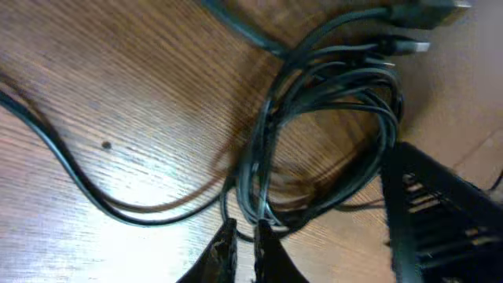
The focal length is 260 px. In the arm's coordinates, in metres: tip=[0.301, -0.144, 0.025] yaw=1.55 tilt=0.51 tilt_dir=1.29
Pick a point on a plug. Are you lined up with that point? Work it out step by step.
Plug: pixel (427, 14)
Spot straight below the gripper: (212, 172)
Gap right in the picture ~ 0.111 m
Gap up in the picture ~ 0.065 m
Picture right, in the arm's axes = (cos(yaw), sin(yaw)) = (cos(1.55), sin(1.55)) = (0.021, 1.000)
Picture up, in the arm's axes = (-sin(yaw), cos(yaw)) = (-1.000, 0.021)
Move = gap right * picture right + gap up * picture up = 0.111 * (0.021, 1.000) + 0.065 * (-1.000, 0.021) = (-0.063, 0.112) m
Goal = tip + move = (0.301, -0.144) + (-0.063, 0.112) = (0.238, -0.032) m
Length of the move = sqrt((-0.063)**2 + 0.112**2) = 0.129 m
Lined up (within 0.02 m)? 0.129 >= 0.02, so no
